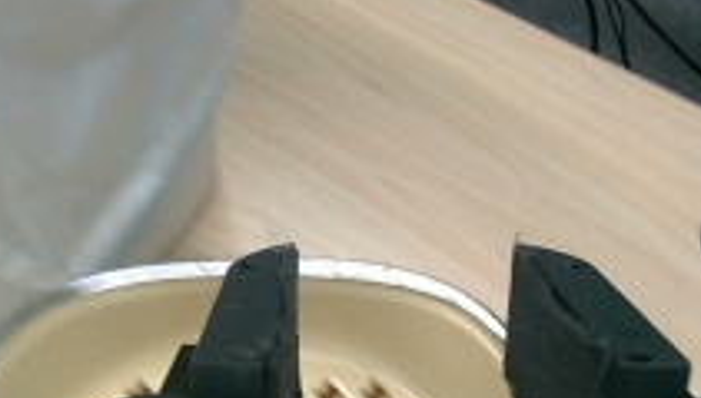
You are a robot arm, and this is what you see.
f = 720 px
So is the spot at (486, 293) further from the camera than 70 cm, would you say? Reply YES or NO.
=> NO
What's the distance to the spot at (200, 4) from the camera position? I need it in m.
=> 0.224 m
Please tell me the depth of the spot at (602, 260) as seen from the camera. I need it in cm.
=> 35.4 cm
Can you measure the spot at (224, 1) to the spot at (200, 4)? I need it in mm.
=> 11 mm
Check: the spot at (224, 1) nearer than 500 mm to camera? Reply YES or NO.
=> YES
